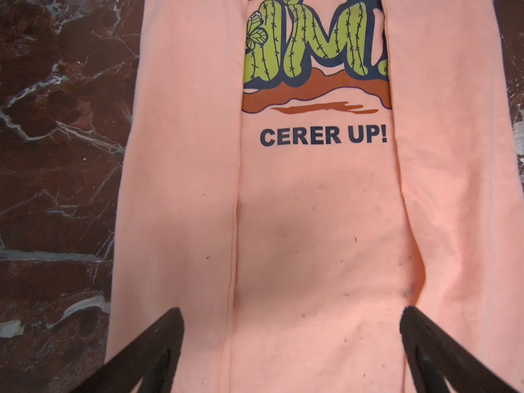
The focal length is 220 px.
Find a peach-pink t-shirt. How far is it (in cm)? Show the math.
Pixel: (320, 195)
Edges: (119, 196), (522, 196)
Size in pixels = 522 − 119 = 403 px
Actual size ≈ 32.3 cm
Depth = focal length × actual size ÷ size in pixels = 220 × 32.3 ÷ 403 = 17.6 cm
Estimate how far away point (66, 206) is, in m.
0.180
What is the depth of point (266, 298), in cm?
16.8
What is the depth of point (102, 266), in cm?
17.3
